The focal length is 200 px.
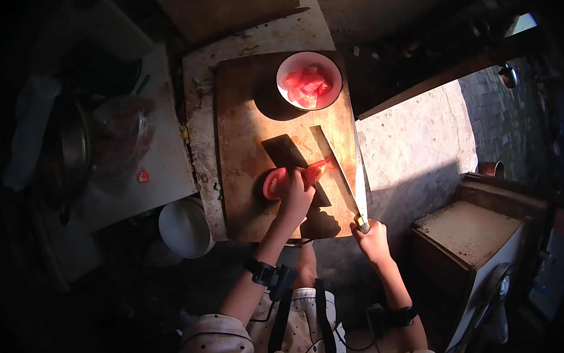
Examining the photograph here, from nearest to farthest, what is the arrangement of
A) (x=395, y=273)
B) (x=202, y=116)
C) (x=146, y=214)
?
(x=395, y=273)
(x=202, y=116)
(x=146, y=214)

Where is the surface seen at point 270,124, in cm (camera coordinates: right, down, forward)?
(-2.7, -12.2, 45.9)

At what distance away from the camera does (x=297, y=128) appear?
0.46 metres

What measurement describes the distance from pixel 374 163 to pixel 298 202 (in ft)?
3.55

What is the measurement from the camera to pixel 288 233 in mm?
346

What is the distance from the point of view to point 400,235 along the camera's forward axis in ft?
4.33

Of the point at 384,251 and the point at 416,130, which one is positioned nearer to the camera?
the point at 384,251

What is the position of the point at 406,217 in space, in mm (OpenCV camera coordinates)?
(989, 313, 1324)

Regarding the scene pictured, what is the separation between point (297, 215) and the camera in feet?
1.21

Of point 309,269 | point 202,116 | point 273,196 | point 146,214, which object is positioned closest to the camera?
point 273,196

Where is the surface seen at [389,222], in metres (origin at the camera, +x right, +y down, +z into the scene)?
(0.821, 0.341, 1.319)

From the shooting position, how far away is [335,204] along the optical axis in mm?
486

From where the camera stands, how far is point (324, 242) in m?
1.37

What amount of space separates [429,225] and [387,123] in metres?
0.80

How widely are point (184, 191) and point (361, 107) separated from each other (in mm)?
1309

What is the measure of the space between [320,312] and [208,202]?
18.57 inches

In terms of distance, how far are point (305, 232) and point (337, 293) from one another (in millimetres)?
1283

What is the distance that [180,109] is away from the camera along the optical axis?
49.2 cm

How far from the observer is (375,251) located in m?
0.33

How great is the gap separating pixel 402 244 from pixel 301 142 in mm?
1378

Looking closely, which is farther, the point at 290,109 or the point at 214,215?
the point at 214,215

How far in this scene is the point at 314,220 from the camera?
19.17 inches

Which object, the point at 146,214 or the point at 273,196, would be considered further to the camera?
the point at 146,214
